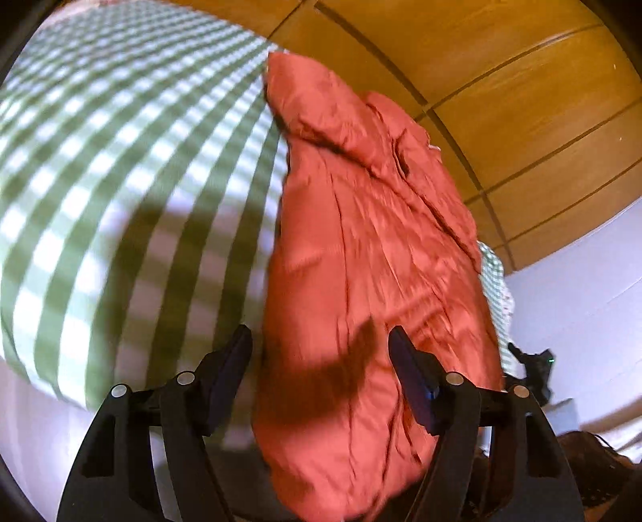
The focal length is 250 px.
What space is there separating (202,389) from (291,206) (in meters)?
0.141

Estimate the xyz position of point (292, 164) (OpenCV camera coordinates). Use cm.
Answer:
(-2.6, -9.3, 20.6)

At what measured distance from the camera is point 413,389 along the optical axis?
0.260 feet

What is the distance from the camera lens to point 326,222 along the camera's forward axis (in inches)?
6.93

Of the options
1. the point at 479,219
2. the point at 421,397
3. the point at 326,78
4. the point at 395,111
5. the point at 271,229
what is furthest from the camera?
the point at 479,219

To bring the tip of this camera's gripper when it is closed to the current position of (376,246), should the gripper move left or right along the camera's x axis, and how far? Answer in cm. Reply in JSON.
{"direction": "right", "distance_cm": 4.6}

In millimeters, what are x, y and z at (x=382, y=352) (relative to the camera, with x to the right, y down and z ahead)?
(40, 55, 150)

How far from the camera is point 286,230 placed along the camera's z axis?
162 millimetres

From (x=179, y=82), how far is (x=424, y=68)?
21.24 inches

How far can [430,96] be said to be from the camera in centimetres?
46.5

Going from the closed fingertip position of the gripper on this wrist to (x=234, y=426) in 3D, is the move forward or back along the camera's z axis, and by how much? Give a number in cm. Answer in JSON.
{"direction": "back", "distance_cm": 2.9}

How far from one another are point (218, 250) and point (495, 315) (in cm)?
100.1

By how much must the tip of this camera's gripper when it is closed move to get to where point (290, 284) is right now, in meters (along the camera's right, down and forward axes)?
(-0.017, -0.025, 0.010)

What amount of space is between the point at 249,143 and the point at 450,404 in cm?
23.5

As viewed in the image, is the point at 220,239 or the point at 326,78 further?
the point at 326,78

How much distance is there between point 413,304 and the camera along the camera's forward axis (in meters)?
0.200

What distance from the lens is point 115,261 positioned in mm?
89

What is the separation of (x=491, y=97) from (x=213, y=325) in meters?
0.750

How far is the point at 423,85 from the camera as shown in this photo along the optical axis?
1.453 feet

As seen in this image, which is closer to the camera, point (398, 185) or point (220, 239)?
point (220, 239)

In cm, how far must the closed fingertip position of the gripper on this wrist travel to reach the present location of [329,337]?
0.7

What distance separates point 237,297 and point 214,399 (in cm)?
7.9

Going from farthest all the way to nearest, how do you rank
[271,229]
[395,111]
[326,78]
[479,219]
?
[479,219]
[395,111]
[326,78]
[271,229]

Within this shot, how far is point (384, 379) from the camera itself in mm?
138

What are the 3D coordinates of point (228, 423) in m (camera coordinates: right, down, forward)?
(-0.047, 0.078, 0.100)

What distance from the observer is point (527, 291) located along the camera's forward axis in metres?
1.095
